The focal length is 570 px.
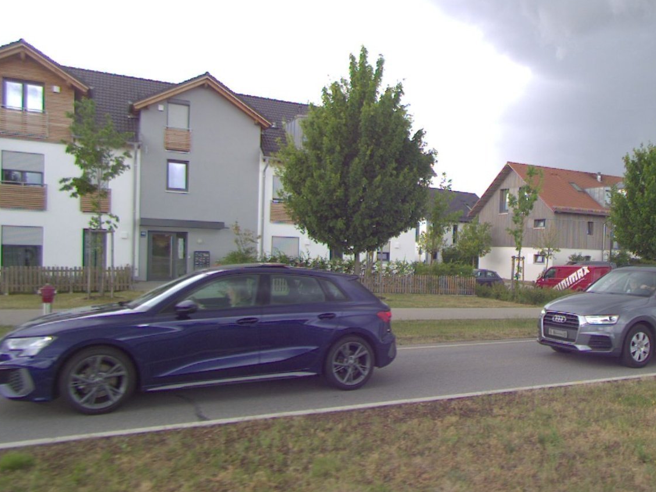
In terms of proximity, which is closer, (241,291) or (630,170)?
(241,291)

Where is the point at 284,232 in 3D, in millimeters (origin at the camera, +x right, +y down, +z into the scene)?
(-2076, -620, 29535)

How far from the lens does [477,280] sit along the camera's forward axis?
2879 centimetres

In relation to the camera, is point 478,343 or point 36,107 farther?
point 36,107

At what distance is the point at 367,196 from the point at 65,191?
56.7 feet

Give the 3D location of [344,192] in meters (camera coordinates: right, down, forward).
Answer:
(0.43, -1.24, 13.95)

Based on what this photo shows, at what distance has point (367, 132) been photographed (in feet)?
46.2

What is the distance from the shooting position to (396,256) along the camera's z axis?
1245 inches

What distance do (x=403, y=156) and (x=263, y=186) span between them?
15830mm

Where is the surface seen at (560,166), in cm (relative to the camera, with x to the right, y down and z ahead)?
(2161, -719, 5088)

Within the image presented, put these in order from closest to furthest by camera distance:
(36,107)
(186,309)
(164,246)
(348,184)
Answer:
(186,309) < (348,184) < (36,107) < (164,246)

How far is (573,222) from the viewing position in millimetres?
45249

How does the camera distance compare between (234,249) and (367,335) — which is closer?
(367,335)

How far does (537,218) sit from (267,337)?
44209mm

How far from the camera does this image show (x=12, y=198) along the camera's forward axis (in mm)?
25636

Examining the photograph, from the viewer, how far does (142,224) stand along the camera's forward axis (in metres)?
27.3

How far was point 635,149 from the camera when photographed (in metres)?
19.4

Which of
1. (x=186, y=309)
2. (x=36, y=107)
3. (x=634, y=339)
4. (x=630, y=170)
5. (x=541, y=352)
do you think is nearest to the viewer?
(x=186, y=309)

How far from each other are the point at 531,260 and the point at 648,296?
39921 millimetres

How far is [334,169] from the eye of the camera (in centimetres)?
1391

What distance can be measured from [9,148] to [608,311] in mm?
24654

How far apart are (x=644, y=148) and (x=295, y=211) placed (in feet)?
41.4

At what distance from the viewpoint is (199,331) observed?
6192 mm
